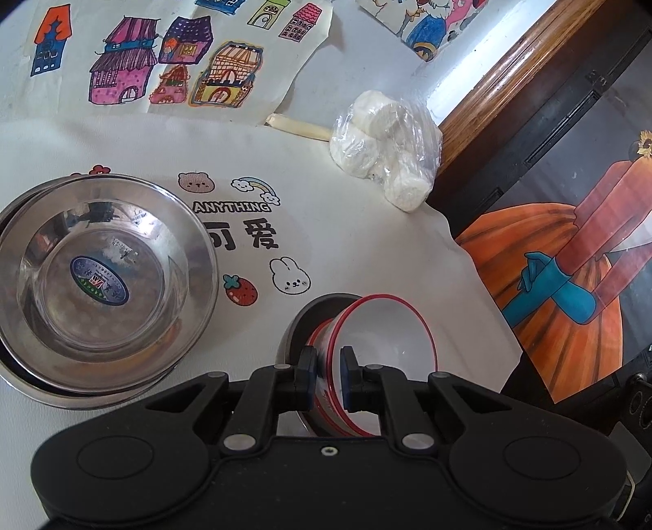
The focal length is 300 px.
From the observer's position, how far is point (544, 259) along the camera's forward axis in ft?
2.172

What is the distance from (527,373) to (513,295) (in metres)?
0.244

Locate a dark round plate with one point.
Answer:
(313, 314)

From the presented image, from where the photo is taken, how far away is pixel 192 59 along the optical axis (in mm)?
263

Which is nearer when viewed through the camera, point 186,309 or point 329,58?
point 186,309

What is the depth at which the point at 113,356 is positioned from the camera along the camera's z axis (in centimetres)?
13.3

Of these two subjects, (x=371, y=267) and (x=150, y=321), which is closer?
(x=150, y=321)

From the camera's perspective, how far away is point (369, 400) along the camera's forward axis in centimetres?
9.8

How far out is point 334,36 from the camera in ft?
1.101

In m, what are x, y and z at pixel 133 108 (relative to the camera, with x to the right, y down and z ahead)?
(-0.236, -0.209, 0.268)

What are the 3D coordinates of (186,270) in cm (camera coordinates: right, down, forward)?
(-9.5, -0.7, 18.7)

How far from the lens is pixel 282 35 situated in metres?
0.298

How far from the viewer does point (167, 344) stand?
151 mm

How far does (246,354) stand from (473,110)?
2.062 feet

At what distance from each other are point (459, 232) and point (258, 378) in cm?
85.2

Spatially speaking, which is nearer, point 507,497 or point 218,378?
point 507,497

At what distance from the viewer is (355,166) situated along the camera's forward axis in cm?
46.7

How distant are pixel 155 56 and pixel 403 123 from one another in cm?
36.3
